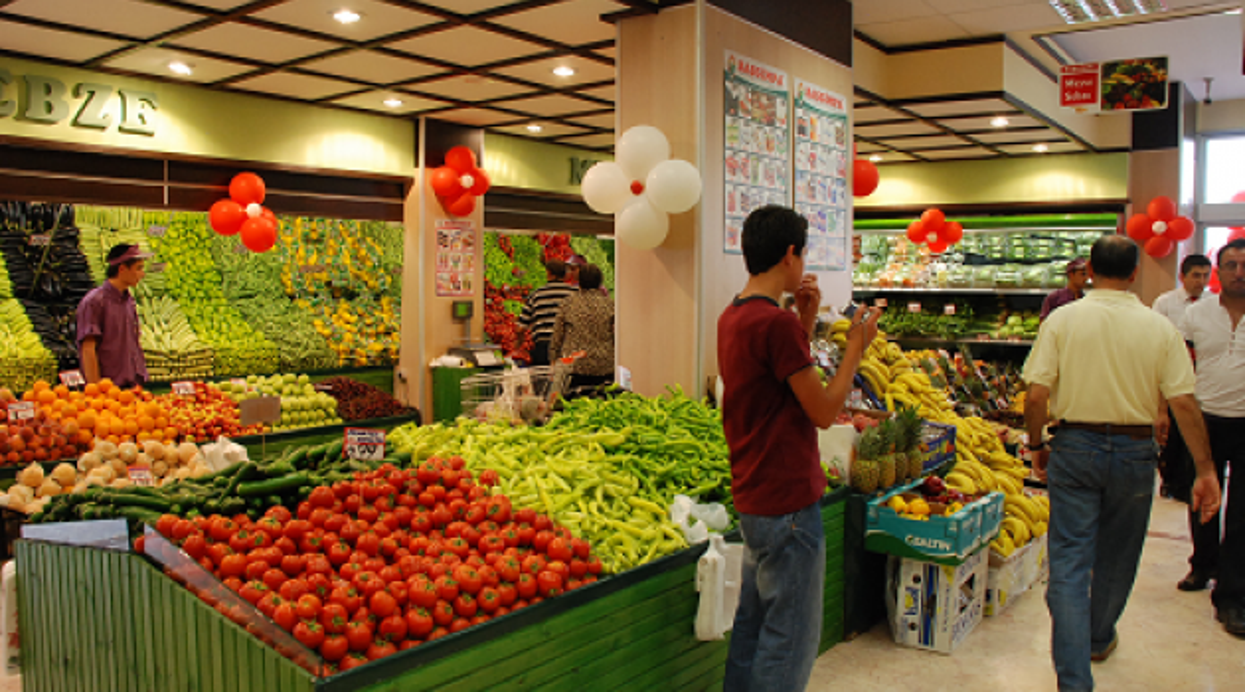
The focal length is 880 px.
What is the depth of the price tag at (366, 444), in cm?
367.0
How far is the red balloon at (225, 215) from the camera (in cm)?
731.2
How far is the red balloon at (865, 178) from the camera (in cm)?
727.0
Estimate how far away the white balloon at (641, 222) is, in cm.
489.1
